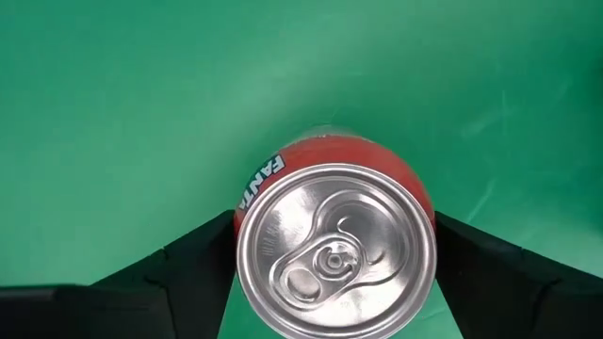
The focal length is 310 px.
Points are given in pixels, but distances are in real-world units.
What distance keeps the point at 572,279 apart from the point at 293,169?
6.7 cm

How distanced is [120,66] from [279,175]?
5.69 inches

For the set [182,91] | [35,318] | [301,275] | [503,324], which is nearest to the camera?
[35,318]

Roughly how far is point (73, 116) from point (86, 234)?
0.072 meters

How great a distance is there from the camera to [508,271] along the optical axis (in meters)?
0.067

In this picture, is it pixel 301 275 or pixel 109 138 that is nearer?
pixel 301 275

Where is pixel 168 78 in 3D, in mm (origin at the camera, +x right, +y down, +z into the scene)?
(-79, -55, 177)

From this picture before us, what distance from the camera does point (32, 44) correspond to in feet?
0.552

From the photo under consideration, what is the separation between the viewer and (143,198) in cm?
18.8

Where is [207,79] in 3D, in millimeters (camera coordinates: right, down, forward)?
(-57, -54, 178)

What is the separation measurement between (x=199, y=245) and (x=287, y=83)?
0.414 feet

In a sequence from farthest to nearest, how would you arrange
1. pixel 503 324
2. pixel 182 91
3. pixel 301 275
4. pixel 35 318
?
pixel 182 91 → pixel 301 275 → pixel 503 324 → pixel 35 318

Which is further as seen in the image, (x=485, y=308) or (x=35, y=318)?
(x=485, y=308)

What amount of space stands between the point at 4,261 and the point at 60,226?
40mm

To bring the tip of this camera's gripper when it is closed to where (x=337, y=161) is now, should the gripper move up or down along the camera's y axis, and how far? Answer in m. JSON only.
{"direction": "up", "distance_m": 0.022}

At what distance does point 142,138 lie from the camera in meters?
0.183

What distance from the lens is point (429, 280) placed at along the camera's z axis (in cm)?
8.8

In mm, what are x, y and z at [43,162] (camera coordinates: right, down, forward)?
(-156, -6, 180)

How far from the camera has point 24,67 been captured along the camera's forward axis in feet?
0.558

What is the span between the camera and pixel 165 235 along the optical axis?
7.55 inches

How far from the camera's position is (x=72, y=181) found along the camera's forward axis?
0.183m

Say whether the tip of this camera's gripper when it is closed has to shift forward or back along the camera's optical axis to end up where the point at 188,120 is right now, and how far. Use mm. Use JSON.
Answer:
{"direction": "forward", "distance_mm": 73}

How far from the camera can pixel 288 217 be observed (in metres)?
0.088

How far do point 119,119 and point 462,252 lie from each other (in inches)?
7.45

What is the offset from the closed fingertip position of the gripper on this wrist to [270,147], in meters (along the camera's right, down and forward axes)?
(-0.030, -0.034, 0.076)

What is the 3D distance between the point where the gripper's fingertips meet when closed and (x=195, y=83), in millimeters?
124

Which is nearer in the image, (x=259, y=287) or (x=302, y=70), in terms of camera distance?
(x=259, y=287)
